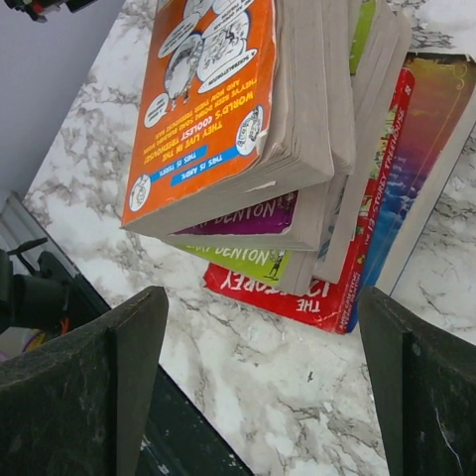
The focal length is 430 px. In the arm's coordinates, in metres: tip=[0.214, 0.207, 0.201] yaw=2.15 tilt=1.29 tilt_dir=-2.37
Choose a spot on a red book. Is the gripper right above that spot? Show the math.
Red book: pixel (321, 307)
Spot straight below the gripper: (419, 343)
Gap right in the image ≈ -0.050 m
Gap up in the image ≈ 0.023 m
Image right, in the arm's axes = (cos(yaw), sin(yaw)) = (cos(2.15), sin(2.15)) = (-0.547, 0.837)
Image up, in the arm's axes = (-sin(yaw), cos(yaw)) = (-0.837, -0.547)
Move = gap right · image right + gap up · image up = -0.050 · (-0.547, 0.837) + 0.023 · (-0.837, -0.547) = (0.008, -0.054) m
Target = tip + move = (0.214, 0.207) + (0.008, -0.054) = (0.222, 0.153) m
Distance to move = √(0.008² + (-0.054)²) = 0.055 m
Lined up (within 0.02 m)? 0.055 ≥ 0.02, so no
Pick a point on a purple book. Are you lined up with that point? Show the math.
Purple book: pixel (263, 218)
Spot straight below the gripper: (419, 343)
Gap right in the image ≈ -0.042 m
Gap up in the image ≈ 0.060 m
Image right, in the arm's axes = (cos(yaw), sin(yaw)) = (cos(2.15), sin(2.15)) = (-0.547, 0.837)
Image up, in the arm's axes = (-sin(yaw), cos(yaw)) = (-0.837, -0.547)
Move = gap right · image right + gap up · image up = -0.042 · (-0.547, 0.837) + 0.060 · (-0.837, -0.547) = (-0.027, -0.068) m
Target = tip + move = (0.214, 0.207) + (-0.027, -0.068) = (0.187, 0.139) m
Distance to move = √((-0.027)² + (-0.068)²) = 0.073 m
Lined up (within 0.02 m)? 0.073 ≥ 0.02, so no
